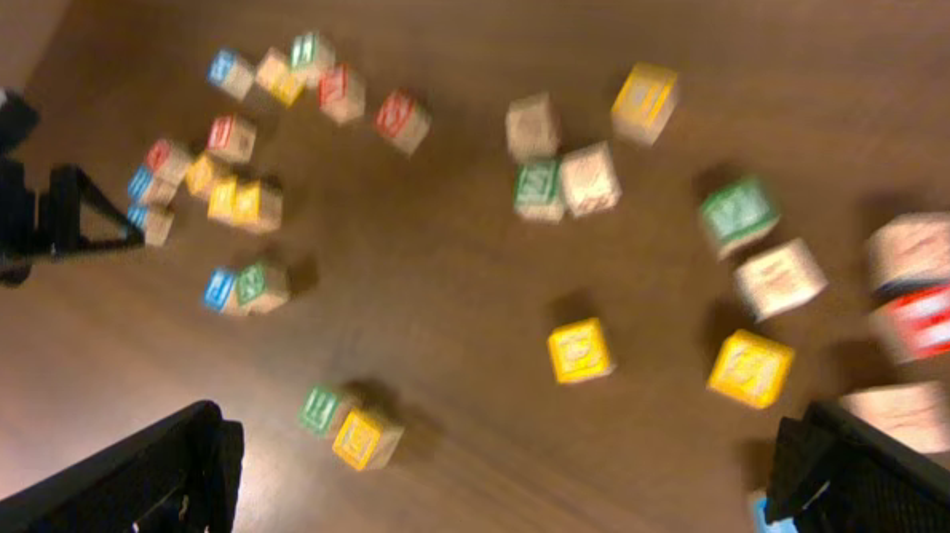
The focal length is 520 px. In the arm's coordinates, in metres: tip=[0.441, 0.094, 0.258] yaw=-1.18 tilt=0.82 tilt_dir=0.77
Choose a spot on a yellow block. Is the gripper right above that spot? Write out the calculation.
Yellow block: pixel (752, 363)
Spot straight below the gripper: (634, 424)
Offset right in the image ≈ 0.070 m
Offset up in the image ≈ 0.034 m
Image right, in the arm's axes = (cos(yaw), sin(yaw)) = (cos(-1.18), sin(-1.18)) = (0.381, -0.925)
Image up, in the arm's axes = (-sin(yaw), cos(yaw)) = (0.925, 0.381)
Move = offset right · image right + offset up · image up = 0.070 · (0.381, -0.925) + 0.034 · (0.925, 0.381) = (0.058, -0.052) m
Target = tip + move = (0.441, 0.094) + (0.058, -0.052) = (0.499, 0.042) m
Length of the move = √(0.058² + (-0.052)²) = 0.078 m
Lined up (within 0.02 m)? 0.078 ≥ 0.02, so no
